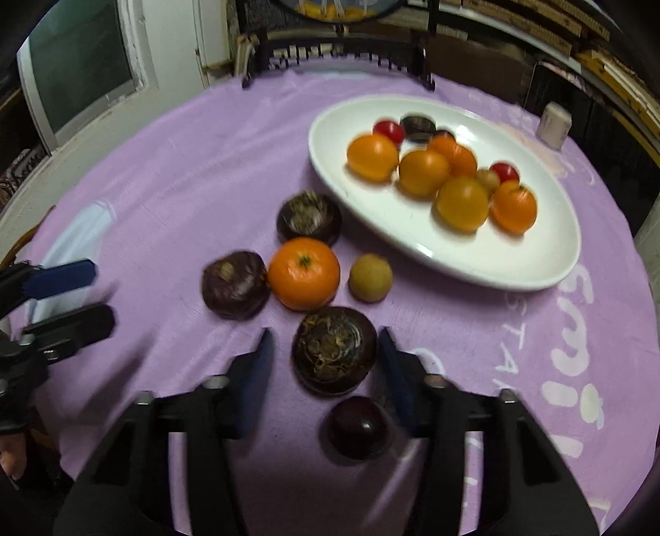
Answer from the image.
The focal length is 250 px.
How wide must the gripper open to fit around the small tan fruit? Tell me briefly.
=> Around 24 millimetres, I'd say.
Is it the dark cherry or the small tan fruit that's closer to the camera? Tell me briefly.
=> Going with the dark cherry.
Tell me the distance from the viewpoint to the tangerine. Tell me briefly.
=> Close to 120 millimetres.
